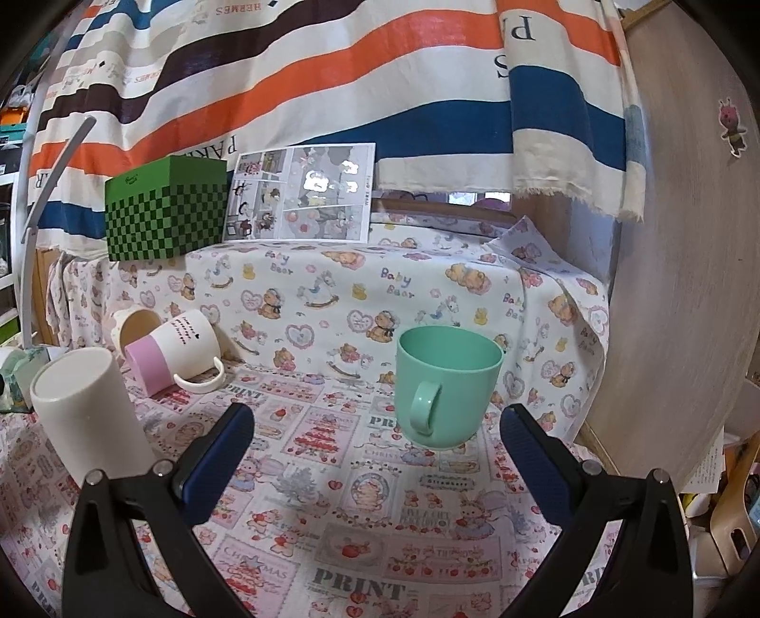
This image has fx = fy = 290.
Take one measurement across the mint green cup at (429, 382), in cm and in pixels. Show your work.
Actual size ≈ 8.1 cm
Endpoints: (395, 370), (489, 403)
Size in the image = √((489 - 395)² + (403 - 370)²) = 100 px
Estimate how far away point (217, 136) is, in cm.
36.2
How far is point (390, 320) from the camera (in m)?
0.312
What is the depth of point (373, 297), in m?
0.303
